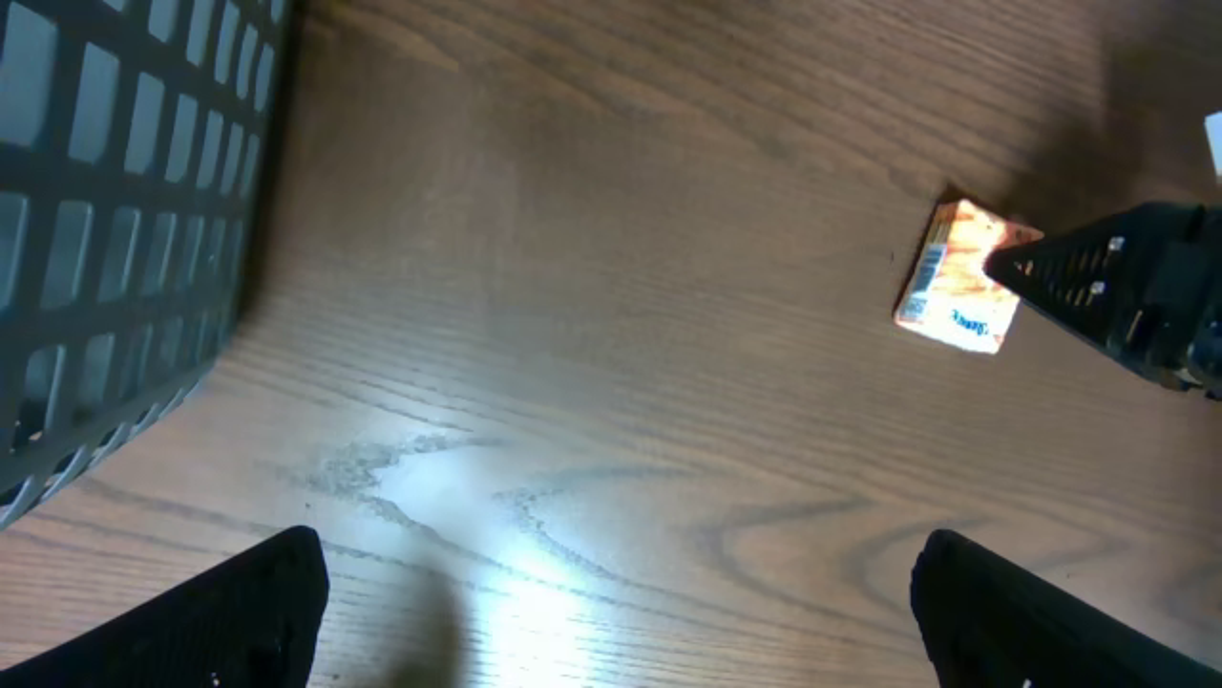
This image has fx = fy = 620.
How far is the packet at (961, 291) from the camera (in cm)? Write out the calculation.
True size ≈ 7.4 cm
Edge pixels: (942, 341), (992, 213)
Size in pixels = √((992 - 942)² + (341 - 213)²) = 137 px
Depth = focal length · true size / size in pixels = 620 · 7.4 / 137 = 33.5 cm
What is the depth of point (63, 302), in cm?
15.0
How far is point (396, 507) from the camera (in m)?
0.328
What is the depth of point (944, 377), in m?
0.371
